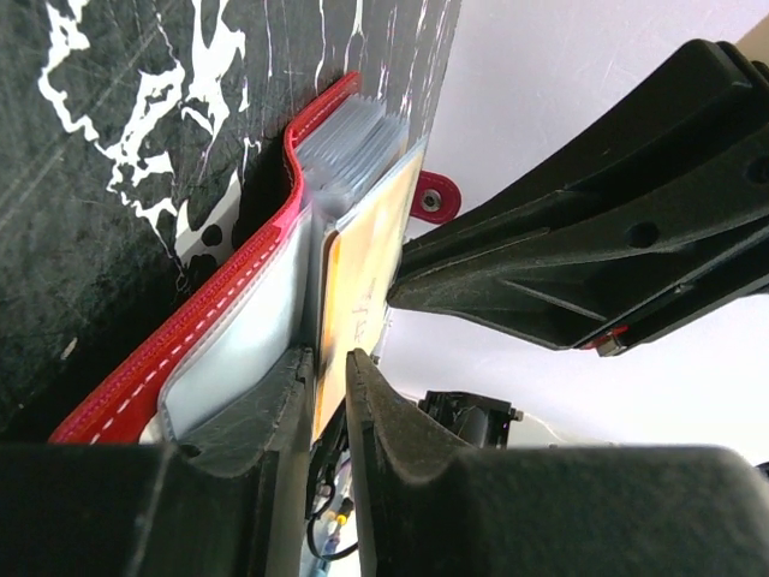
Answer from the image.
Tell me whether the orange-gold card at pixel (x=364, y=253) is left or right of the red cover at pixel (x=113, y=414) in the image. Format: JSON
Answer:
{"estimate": "right"}
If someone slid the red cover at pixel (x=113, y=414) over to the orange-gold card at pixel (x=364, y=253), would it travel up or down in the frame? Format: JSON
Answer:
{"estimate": "up"}
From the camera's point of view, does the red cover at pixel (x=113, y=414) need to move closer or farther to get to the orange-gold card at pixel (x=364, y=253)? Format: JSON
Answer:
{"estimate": "farther"}
